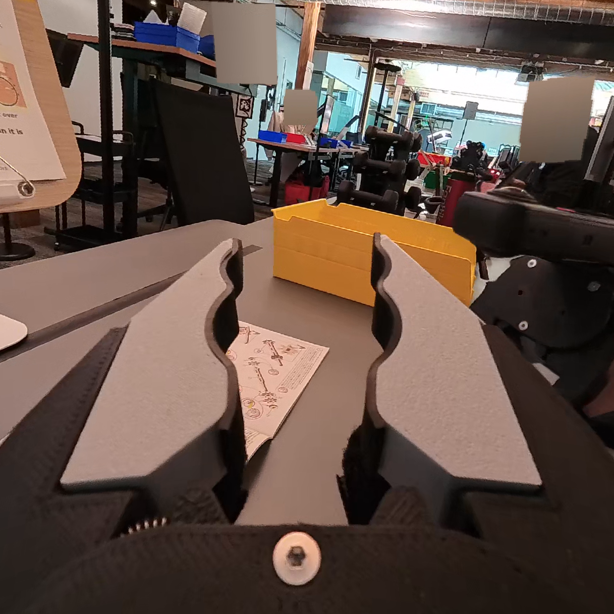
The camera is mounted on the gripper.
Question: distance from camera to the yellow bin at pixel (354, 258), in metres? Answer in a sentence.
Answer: The yellow bin at pixel (354, 258) has a depth from the camera of 0.551m.

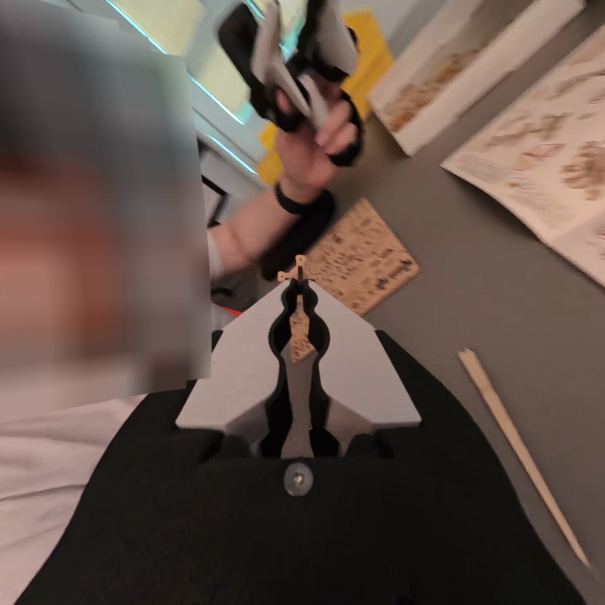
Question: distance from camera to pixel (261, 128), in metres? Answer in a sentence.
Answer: Pixel (261, 128) has a depth from the camera of 2.582m.

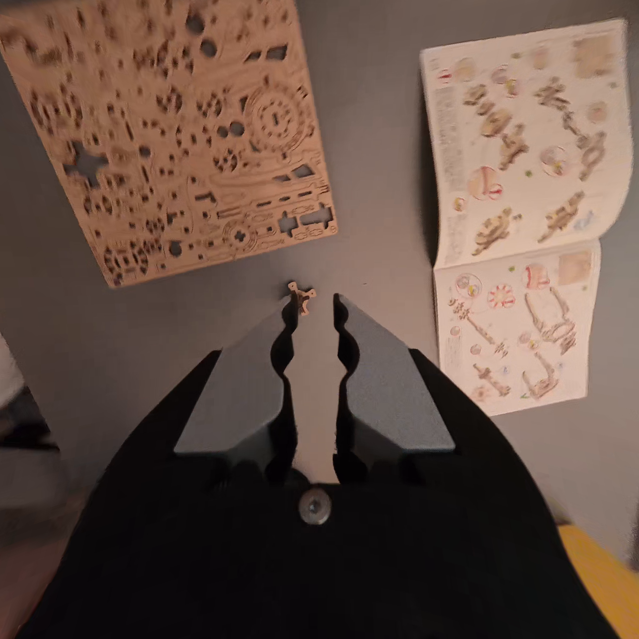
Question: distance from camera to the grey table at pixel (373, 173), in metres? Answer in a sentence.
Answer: The grey table at pixel (373, 173) has a depth from the camera of 0.199m.

